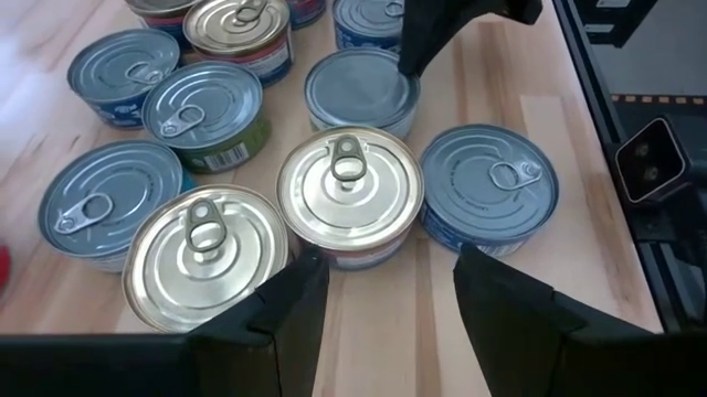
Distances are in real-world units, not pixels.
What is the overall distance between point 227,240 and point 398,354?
0.375 feet

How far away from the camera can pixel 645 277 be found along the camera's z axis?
0.22 metres

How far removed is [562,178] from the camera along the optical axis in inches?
10.12

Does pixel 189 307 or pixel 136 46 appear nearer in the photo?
pixel 189 307

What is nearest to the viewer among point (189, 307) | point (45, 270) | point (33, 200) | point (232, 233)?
point (189, 307)

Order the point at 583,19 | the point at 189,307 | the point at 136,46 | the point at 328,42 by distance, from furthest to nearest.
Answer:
the point at 583,19, the point at 328,42, the point at 136,46, the point at 189,307

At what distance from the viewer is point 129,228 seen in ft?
0.69

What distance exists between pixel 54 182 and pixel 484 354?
266mm

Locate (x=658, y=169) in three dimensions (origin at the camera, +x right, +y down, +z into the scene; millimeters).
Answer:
(182, -20, 213)

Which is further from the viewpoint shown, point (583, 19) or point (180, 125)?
point (583, 19)

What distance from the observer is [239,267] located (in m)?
0.19

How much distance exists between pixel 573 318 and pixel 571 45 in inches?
13.94

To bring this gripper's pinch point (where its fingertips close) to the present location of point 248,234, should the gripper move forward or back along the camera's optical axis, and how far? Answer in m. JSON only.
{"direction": "forward", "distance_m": 0.087}

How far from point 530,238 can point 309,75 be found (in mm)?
194

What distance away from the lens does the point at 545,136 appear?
27.7 cm

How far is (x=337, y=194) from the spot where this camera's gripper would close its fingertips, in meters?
0.10

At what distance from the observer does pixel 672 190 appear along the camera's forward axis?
0.21 metres

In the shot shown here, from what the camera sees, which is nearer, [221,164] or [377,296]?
[377,296]

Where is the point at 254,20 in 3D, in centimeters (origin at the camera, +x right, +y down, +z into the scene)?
(-8.4, -15.0, 29.3)

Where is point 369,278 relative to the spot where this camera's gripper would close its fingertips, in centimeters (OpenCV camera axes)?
(-0.2, 2.9, 11.3)

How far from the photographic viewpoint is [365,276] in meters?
0.22

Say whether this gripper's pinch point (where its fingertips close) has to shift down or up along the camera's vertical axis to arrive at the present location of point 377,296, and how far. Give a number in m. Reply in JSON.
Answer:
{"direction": "down", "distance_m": 0.038}

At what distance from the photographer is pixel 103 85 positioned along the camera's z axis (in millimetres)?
273

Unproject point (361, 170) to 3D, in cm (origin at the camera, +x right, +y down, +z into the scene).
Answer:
(0.3, -1.9, 21.7)

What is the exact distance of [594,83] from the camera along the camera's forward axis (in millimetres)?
305

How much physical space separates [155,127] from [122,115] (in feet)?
0.16

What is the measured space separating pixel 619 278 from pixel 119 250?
298 millimetres
